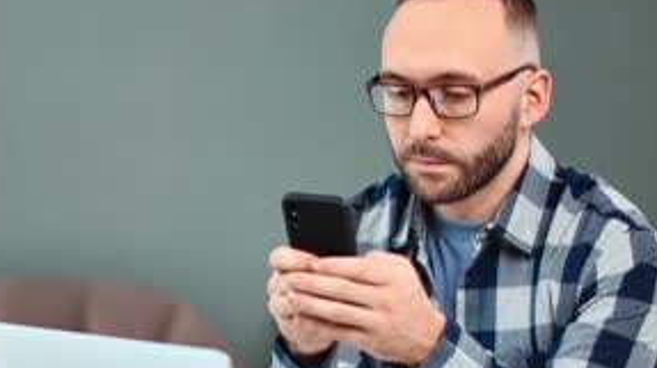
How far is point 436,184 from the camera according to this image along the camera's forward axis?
250 centimetres

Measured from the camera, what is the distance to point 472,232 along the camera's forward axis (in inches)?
103

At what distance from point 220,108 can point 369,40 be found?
42cm

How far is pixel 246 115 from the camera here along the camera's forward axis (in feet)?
15.7

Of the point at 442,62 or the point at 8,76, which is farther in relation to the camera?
the point at 8,76

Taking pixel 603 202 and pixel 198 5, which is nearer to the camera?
pixel 603 202

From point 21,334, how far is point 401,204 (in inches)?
32.8

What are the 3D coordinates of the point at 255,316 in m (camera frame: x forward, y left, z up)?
(4.79, 0.19, -0.34)

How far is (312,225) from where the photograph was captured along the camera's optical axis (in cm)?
210

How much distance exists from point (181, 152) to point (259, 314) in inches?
18.2

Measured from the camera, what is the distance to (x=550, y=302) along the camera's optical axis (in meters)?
2.49

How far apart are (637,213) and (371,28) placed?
7.81 feet

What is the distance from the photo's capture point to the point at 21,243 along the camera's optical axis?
469 centimetres

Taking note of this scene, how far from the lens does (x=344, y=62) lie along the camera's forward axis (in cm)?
481

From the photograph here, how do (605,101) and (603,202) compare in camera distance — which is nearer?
(603,202)

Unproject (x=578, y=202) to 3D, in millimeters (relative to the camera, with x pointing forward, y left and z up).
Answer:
(2536, -335, -25)

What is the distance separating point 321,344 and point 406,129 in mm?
324

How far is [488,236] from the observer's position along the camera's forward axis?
99.8 inches

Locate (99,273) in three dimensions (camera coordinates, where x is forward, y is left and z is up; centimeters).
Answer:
(472, 58, -23)

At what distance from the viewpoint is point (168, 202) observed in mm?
4755

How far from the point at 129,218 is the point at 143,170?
127 mm
